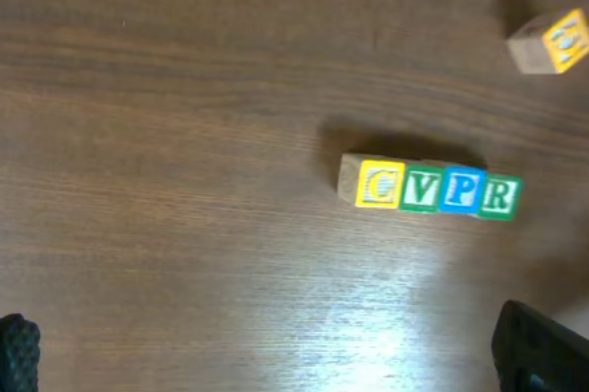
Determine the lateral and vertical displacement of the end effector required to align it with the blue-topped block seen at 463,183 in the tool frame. To center the blue-topped block seen at 463,183 on the tool axis, the gripper moves 14.0 cm right and 5.4 cm down.
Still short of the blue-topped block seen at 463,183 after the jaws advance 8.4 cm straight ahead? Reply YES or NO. YES
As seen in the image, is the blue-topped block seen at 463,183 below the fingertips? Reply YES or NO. NO.
